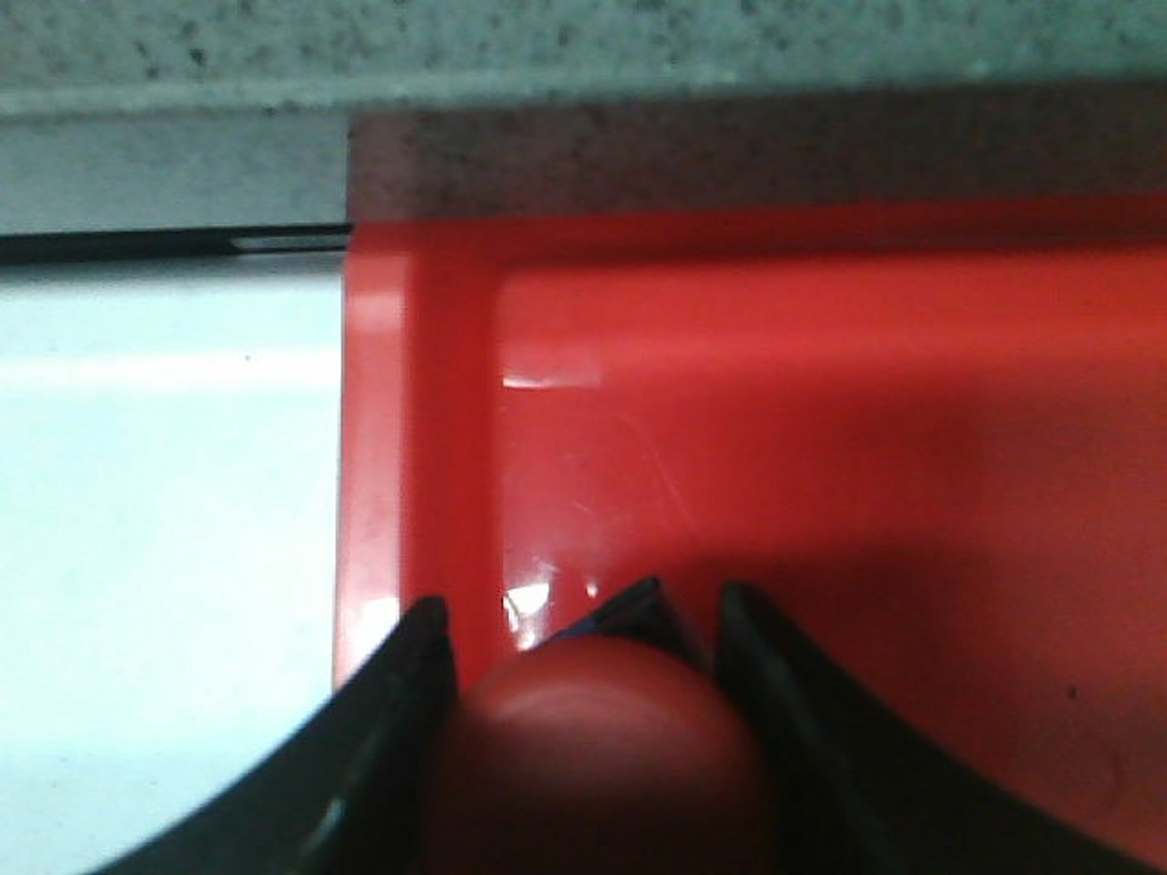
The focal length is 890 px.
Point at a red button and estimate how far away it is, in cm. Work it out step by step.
Location: (613, 757)
Endpoints: (440, 756), (757, 756)
Span in pixels = 757 − 440 = 317 px
Actual span ≈ 3.2 cm
Distance from the camera = focal length × actual span ÷ span in pixels = 890 × 3.2 ÷ 317 = 9.0 cm
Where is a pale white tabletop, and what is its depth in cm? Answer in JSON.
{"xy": [163, 513], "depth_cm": 19.8}
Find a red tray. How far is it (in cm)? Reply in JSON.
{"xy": [819, 403], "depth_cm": 18.9}
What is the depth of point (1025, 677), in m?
0.179
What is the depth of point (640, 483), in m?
0.189
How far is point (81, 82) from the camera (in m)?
0.112
